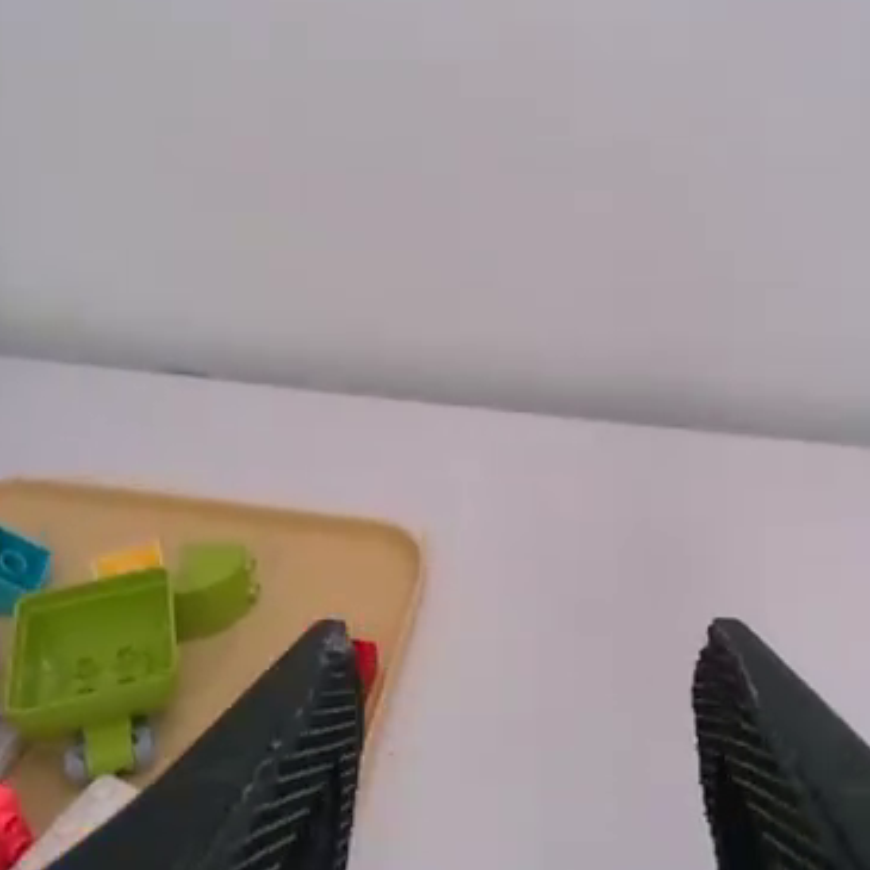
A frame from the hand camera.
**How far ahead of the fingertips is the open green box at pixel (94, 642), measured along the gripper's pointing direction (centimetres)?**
Approximately 23.5cm.

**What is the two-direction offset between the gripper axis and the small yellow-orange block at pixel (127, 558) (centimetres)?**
To center the small yellow-orange block at pixel (127, 558) on the tool axis, the gripper moves 19.2cm to the left and 22.5cm down.

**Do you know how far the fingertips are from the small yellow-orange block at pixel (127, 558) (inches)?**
I'd put it at 16.3in.

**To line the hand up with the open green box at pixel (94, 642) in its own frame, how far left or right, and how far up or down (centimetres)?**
The sideways and vertical offset from the gripper's axis to the open green box at pixel (94, 642) is 18.7cm to the left and 22.7cm down.

